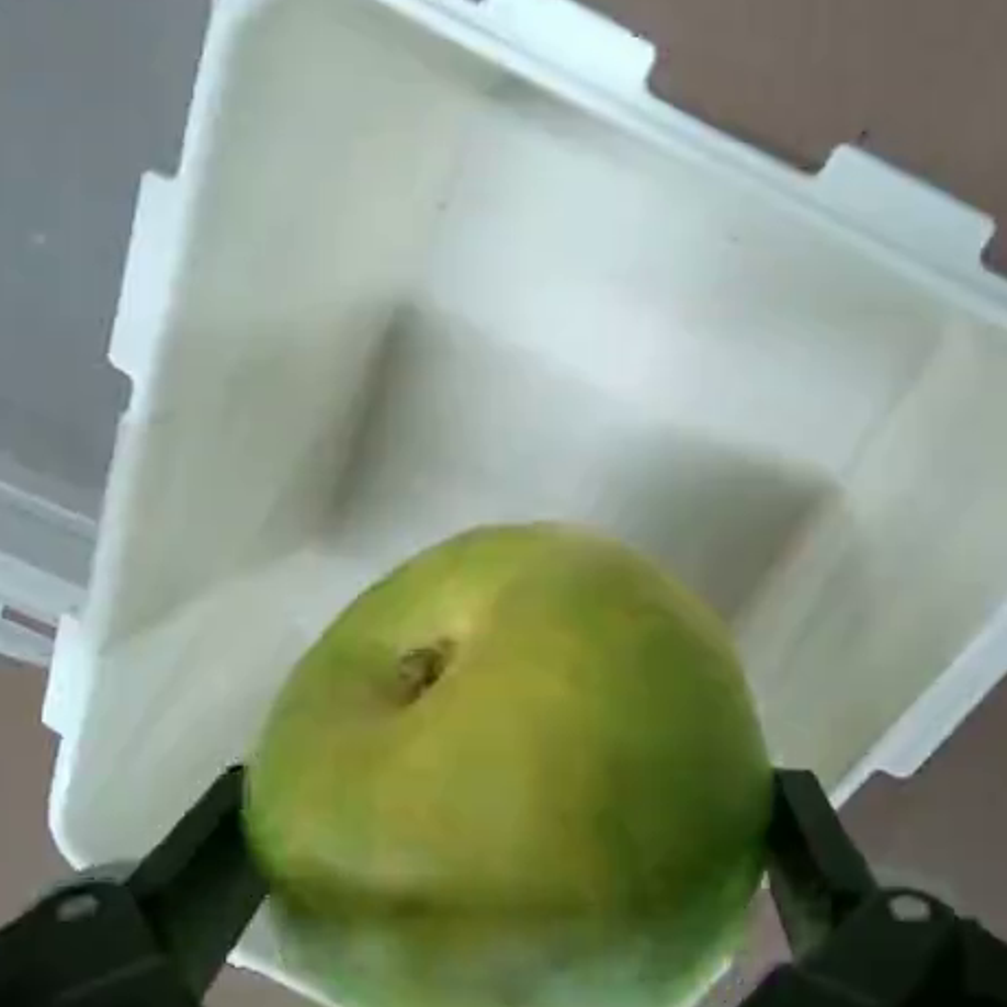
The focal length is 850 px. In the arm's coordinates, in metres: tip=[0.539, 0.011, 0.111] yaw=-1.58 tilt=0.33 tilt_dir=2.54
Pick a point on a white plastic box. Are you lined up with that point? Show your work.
White plastic box: at (589, 382)
Where the gripper would land: (618, 535)
Offset right in the picture: about -0.008 m
Offset up in the picture: about 0.046 m
Picture right, in the arm's axes = (cos(yaw), sin(yaw)) = (cos(-1.58), sin(-1.58)) = (-0.009, -1.000)
Picture up, in the arm's axes = (-sin(yaw), cos(yaw)) = (1.000, -0.009)
Move = offset right * picture right + offset up * picture up = -0.008 * (-0.009, -1.000) + 0.046 * (1.000, -0.009) = (0.046, 0.008) m
New position = tip + move = (0.539, 0.011) + (0.046, 0.008) = (0.585, 0.019) m
Length of the move = sqrt(0.046^2 + 0.008^2) = 0.047 m
Lined up (within 0.02 m)? 0.047 >= 0.02, so no
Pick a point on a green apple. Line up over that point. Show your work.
Green apple: at (518, 777)
Where the gripper would land: (618, 535)
Offset right in the picture: about 0.009 m (measured in the arm's xy plane; from this camera angle, the point appears left of the landing spot)
Offset up in the picture: about 0.031 m (measured in the arm's xy plane; from this camera angle, the point appears below the landing spot)
Picture right, in the arm's axes = (cos(yaw), sin(yaw)) = (cos(-1.58), sin(-1.58)) = (-0.009, -1.000)
Picture up, in the arm's axes = (-sin(yaw), cos(yaw)) = (1.000, -0.009)
Move = offset right * picture right + offset up * picture up = 0.009 * (-0.009, -1.000) + 0.031 * (1.000, -0.009) = (0.031, -0.009) m
New position = tip + move = (0.539, 0.011) + (0.031, -0.009) = (0.570, 0.002) m
Length of the move = sqrt(0.031^2 + (-0.009)^2) = 0.032 m
Lined up before moving (within 0.02 m)? 0.032 >= 0.02, so no
